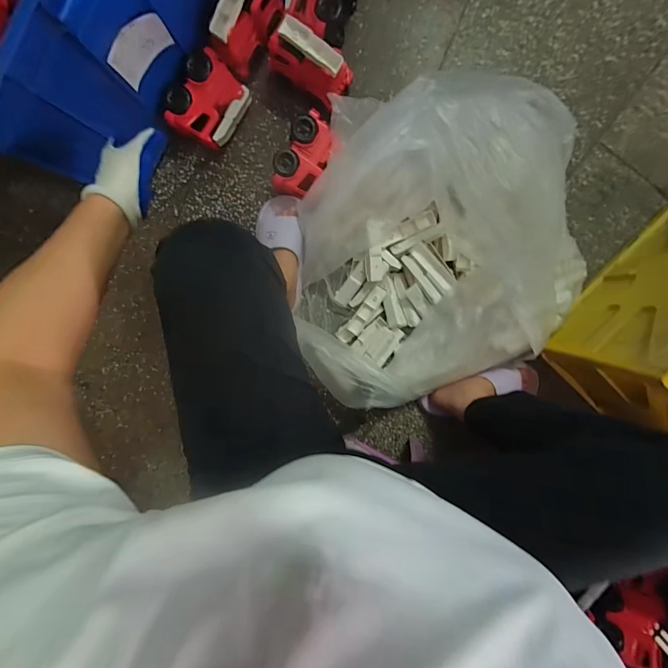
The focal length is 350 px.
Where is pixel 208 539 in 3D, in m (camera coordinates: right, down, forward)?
(-0.061, 0.101, 0.172)

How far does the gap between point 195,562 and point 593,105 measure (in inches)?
38.50

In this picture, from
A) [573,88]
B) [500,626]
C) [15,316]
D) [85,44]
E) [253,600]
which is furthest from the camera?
[573,88]

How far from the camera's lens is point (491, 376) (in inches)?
28.24

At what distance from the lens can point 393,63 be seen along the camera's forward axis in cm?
71.6

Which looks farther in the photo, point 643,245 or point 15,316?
point 643,245

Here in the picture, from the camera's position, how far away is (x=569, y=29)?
0.69m

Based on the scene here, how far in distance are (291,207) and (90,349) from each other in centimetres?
56.4

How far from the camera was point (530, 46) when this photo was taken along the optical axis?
69.5 cm

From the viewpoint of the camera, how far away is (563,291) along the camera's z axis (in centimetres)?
64.6

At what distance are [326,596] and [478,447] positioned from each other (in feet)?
2.13

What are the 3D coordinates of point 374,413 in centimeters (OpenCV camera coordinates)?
(9.3, 18.1, 80.3)

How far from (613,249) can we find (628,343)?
0.32 meters

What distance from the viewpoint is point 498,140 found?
0.52m

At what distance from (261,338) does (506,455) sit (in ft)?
1.74

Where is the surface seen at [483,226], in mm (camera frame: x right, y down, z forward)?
(259, -185, 610)

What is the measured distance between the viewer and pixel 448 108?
20.39 inches

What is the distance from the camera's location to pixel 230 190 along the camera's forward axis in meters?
0.76

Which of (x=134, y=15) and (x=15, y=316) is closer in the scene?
(x=15, y=316)

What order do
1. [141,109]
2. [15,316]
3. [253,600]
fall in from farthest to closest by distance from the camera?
[141,109]
[15,316]
[253,600]

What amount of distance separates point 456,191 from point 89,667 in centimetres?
66.0

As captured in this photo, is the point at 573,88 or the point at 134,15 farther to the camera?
the point at 573,88

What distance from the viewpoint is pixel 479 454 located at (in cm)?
73.0
